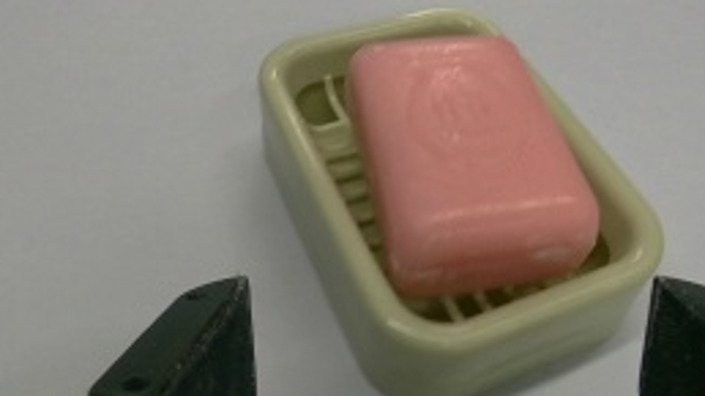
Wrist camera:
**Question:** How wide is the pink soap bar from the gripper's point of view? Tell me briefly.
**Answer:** About 5.3 centimeters across.

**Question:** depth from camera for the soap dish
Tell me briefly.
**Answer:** Maybe 13.8 centimeters.

